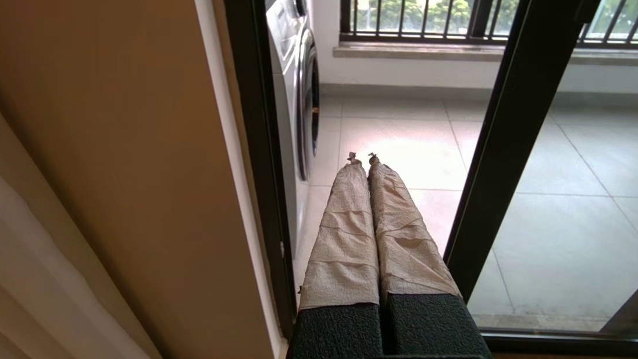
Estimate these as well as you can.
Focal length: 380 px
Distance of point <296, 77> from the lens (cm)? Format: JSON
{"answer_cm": 109.2}
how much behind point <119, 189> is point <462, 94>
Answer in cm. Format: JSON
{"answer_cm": 163.1}
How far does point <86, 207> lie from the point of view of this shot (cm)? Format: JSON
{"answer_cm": 72.2}
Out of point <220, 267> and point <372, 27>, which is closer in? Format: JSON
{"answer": "point <220, 267>"}
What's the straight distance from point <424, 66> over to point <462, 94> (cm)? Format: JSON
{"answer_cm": 30.6}
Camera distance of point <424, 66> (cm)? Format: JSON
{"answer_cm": 223.9}
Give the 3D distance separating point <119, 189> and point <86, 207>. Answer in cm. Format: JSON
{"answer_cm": 10.3}
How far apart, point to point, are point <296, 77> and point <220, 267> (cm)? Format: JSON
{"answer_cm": 58.2}
